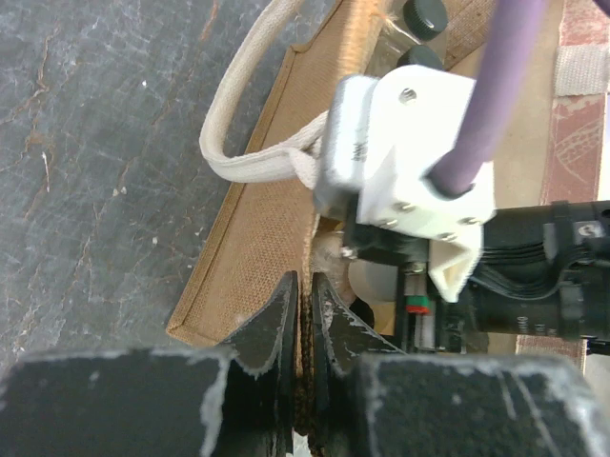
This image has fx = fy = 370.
Q: Please check if the fingers are aligned to the bottle at <414, 38> within 48 mm. Reply YES or NO.
A: NO.
Q: I need the approach-axis distance from the fingertips to the bottle at <414, 38>. Use a full sentence.
A: Moving straight along its axis, the tool tip reaches the level of the bottle at <414, 38> after 215 mm.
Q: Report the depth value at the dark cap at <426, 19>. Use a full sentence.
A: Seen from the camera, the dark cap at <426, 19> lies at a depth of 280 mm.
Q: Is the arm lined up on the dark cap at <426, 19>, give or take 40 mm? Reply YES or NO.
A: NO.
